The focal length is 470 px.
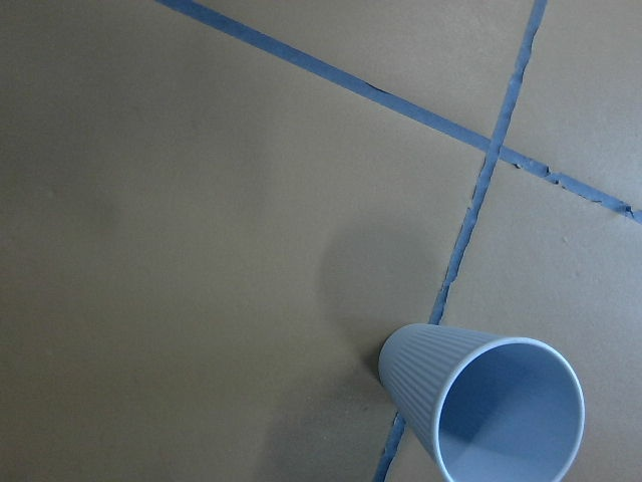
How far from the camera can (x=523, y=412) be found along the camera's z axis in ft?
0.87

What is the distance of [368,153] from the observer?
1.026 feet

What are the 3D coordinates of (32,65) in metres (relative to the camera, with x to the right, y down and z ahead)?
(-0.165, -0.102, 0.265)

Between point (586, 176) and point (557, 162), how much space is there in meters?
0.03

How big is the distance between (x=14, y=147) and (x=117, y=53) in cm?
8.0

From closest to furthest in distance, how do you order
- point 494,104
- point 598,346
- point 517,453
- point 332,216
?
point 517,453 → point 332,216 → point 494,104 → point 598,346

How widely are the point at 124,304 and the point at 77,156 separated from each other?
91 millimetres

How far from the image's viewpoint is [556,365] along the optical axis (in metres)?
0.23

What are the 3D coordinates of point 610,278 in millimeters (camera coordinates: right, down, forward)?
(225, 27, 362)

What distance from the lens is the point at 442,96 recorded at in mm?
324

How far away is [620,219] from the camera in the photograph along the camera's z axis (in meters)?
0.36

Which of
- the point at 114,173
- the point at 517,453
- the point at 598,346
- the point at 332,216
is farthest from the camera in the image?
the point at 598,346

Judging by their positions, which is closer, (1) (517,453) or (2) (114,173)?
(1) (517,453)

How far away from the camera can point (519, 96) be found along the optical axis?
0.34 m

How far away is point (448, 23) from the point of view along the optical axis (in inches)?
12.72

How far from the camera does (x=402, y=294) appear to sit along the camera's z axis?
32.2 centimetres

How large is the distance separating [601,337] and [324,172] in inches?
9.96

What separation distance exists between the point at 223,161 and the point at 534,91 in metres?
0.23

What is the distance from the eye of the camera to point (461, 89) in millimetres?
327

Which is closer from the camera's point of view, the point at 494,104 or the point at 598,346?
the point at 494,104

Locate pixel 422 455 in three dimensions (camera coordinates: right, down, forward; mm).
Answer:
(72, 150, 330)

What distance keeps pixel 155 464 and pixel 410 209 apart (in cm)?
23.2
